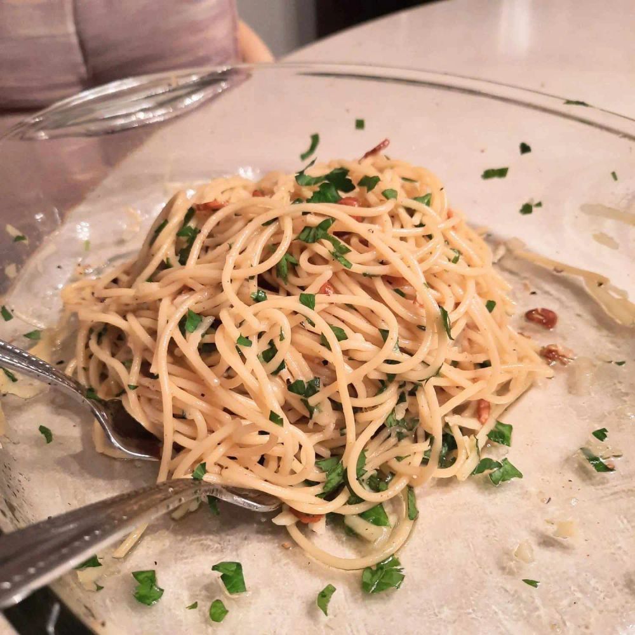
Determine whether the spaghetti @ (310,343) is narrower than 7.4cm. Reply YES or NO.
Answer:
NO
